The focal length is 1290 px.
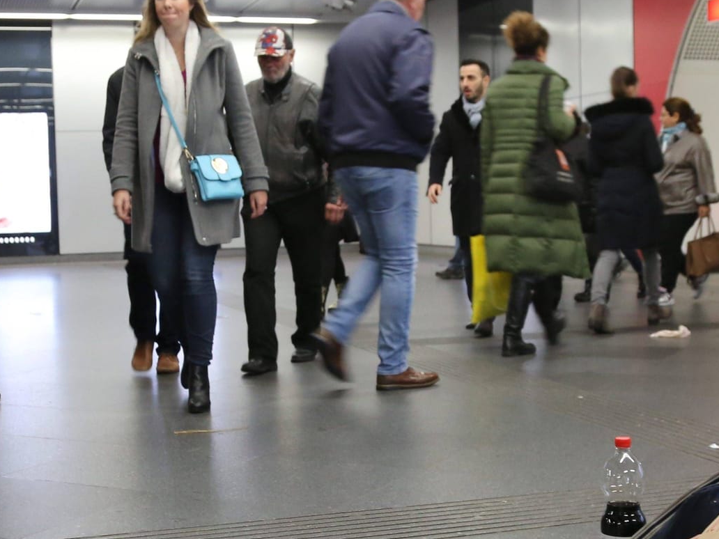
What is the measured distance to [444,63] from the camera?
22.2 meters

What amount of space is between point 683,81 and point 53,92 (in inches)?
487

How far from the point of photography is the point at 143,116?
5931 mm

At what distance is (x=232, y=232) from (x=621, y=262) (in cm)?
439

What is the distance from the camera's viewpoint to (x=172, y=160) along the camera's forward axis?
232 inches

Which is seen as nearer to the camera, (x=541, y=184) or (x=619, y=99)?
(x=541, y=184)

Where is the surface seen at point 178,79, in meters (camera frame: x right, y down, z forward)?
(-0.82, -0.86, 5.96)

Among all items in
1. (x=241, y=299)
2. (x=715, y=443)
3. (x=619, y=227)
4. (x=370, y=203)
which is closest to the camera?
(x=715, y=443)

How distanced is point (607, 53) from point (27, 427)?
1244 cm

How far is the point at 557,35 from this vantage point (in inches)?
709

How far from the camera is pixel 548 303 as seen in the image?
8.05 metres

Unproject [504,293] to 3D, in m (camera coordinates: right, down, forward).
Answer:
(0.92, 0.15, 8.17)

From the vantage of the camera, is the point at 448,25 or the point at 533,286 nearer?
the point at 533,286

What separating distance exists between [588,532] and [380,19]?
131 inches

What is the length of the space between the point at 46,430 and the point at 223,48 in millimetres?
1902

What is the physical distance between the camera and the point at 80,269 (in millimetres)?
20151

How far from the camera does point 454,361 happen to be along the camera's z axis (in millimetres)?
7576

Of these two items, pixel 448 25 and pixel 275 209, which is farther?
pixel 448 25

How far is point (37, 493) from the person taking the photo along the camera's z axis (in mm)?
4410

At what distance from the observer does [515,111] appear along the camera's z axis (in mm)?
7562

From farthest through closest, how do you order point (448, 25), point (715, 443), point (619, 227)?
point (448, 25) → point (619, 227) → point (715, 443)

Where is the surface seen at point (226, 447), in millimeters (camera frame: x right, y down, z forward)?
(-530, 708, 5121)

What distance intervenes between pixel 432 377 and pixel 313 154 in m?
1.46
